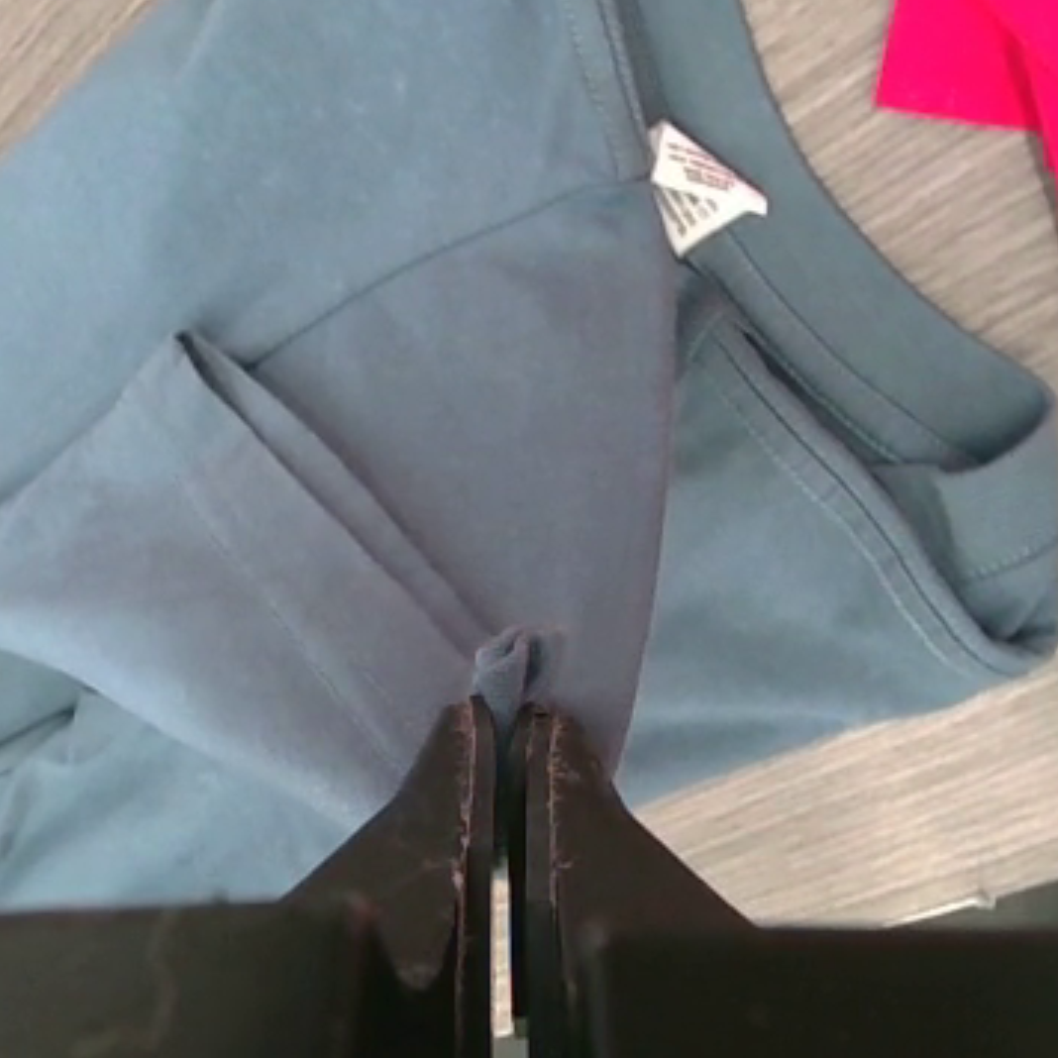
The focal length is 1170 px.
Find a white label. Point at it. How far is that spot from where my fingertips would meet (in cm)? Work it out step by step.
Where the fingertips would meet: at (520, 734), depth ≈ 14.9 cm
White label: at (702, 188), depth ≈ 25.2 cm
Ahead = object depth - fingertip depth = 25.2 - 14.9 = 10.3 cm
Right of the fingertips ≈ 3.8 cm
Down from the fingertips ≈ -10.6 cm
Distance = sqrt(ahead^2 + right^2 + down^2) = sqrt(10.3^2 + 3.8^2 + (-10.6)^2) = 15.3 cm
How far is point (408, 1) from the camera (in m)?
0.26
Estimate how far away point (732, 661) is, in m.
0.28
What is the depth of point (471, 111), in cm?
26.8
